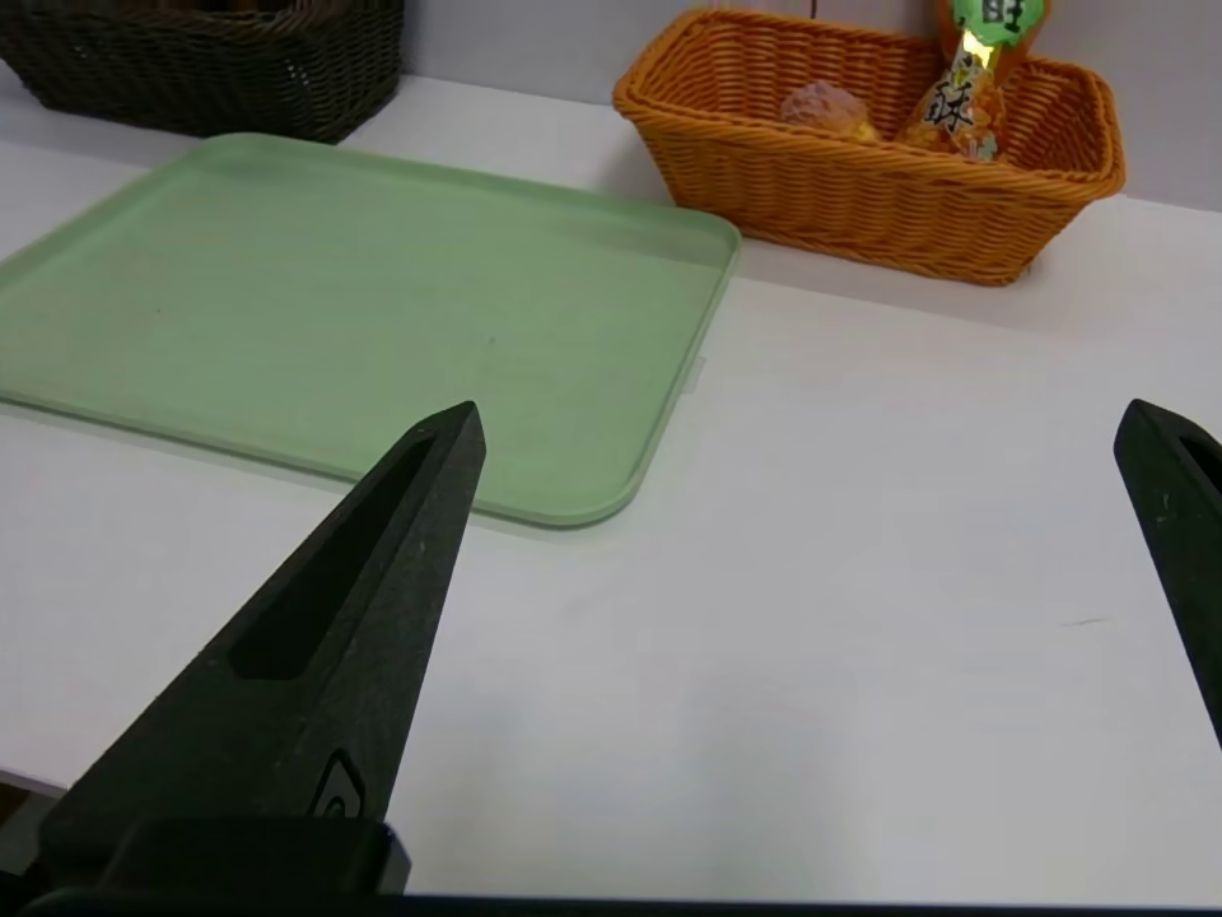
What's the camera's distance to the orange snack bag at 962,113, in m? 0.495 m.
